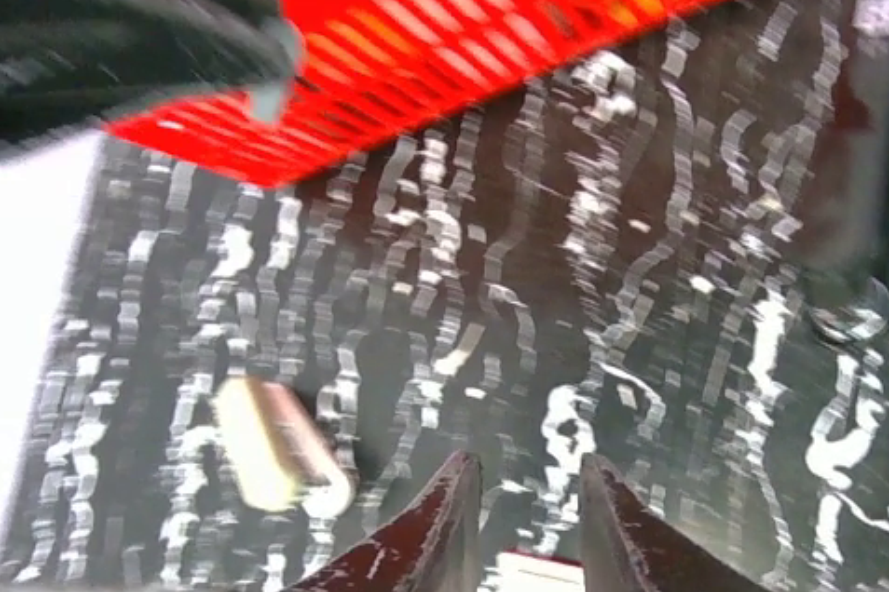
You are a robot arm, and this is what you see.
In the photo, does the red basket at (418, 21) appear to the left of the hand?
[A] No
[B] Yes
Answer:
[B]
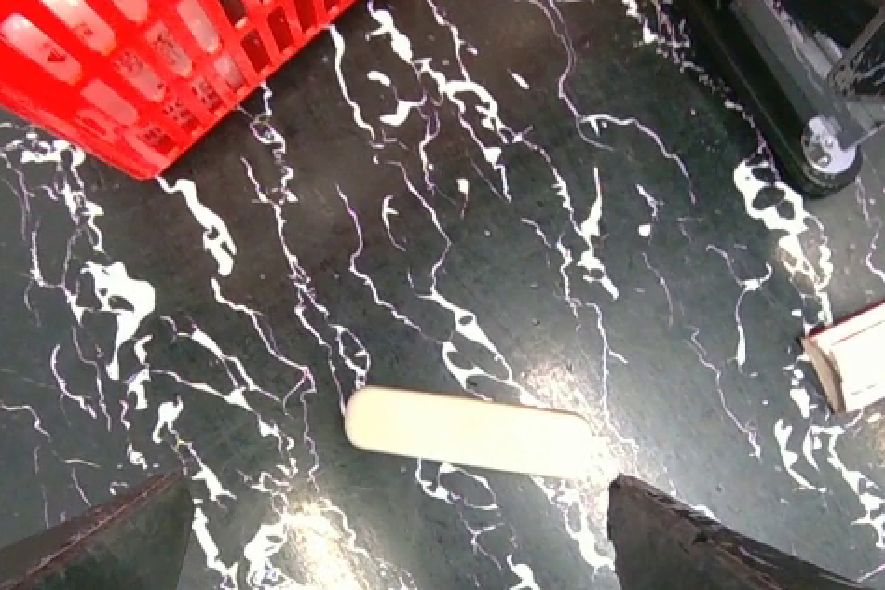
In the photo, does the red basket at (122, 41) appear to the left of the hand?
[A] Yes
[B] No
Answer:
[A]
